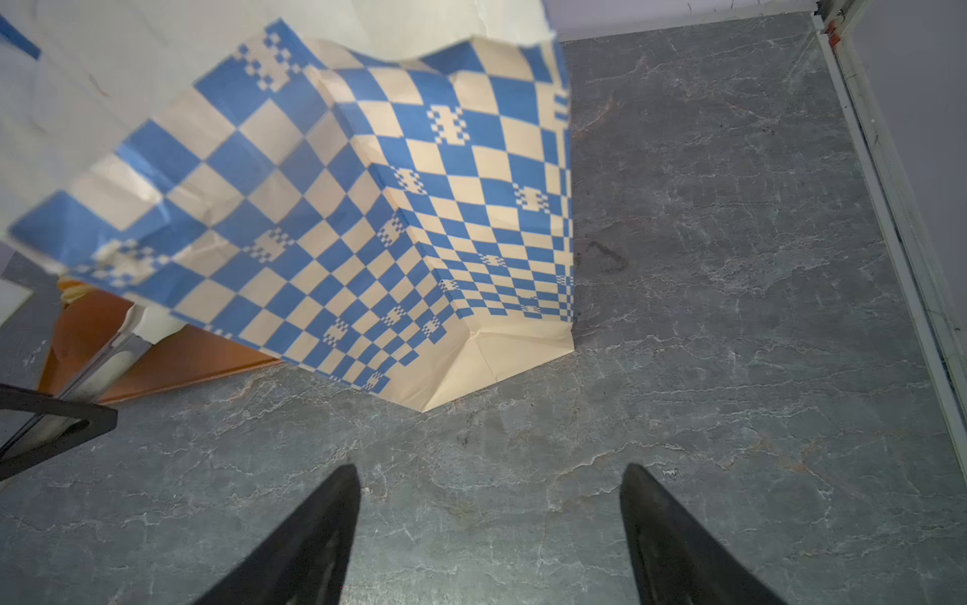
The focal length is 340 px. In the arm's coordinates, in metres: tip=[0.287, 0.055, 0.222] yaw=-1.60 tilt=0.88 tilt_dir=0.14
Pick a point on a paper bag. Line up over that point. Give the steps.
Paper bag: at (334, 208)
Spot straight below the gripper: (536, 455)
Error right in the image ≈ -0.050 m
Error up in the image ≈ 0.083 m
Image right, in the arm's axes = (cos(yaw), sin(yaw)) = (cos(-1.60), sin(-1.60)) = (-0.029, -1.000)
Image up, in the arm's axes = (-sin(yaw), cos(yaw)) = (1.000, -0.029)
Move = error right * image right + error up * image up = -0.050 * (-0.029, -1.000) + 0.083 * (1.000, -0.029) = (0.084, 0.048) m
Goal = tip + move = (0.287, 0.055) + (0.084, 0.048) = (0.371, 0.103) m
Distance to move = sqrt(0.084^2 + 0.048^2) = 0.097 m
Lined up before moving (within 0.02 m)? 0.097 >= 0.02, so no
